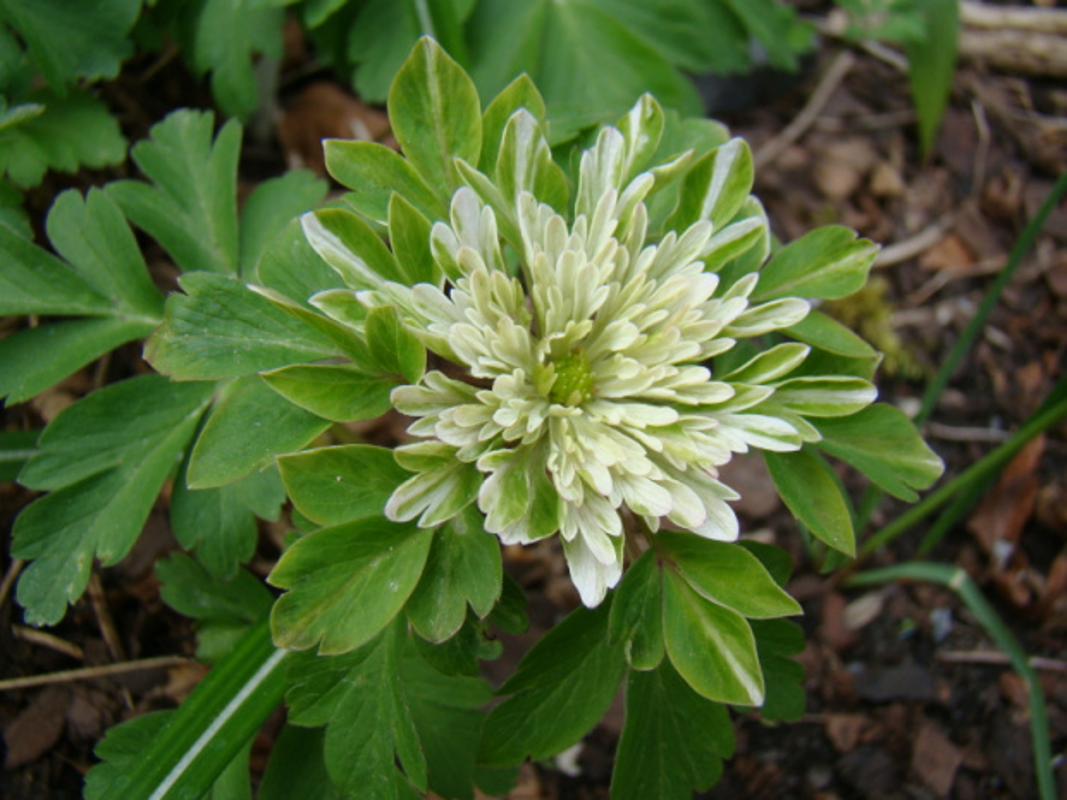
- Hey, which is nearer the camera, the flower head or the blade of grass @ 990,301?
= flower head
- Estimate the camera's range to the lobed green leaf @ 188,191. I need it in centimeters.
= 12.3
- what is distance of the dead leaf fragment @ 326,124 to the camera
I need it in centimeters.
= 16.4
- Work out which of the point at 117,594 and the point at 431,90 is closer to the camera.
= point at 431,90
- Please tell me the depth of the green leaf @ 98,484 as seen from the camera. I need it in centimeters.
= 11.2
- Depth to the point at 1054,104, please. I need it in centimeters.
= 19.5
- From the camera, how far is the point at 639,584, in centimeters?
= 10.2
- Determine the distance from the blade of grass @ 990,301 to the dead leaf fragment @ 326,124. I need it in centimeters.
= 8.8
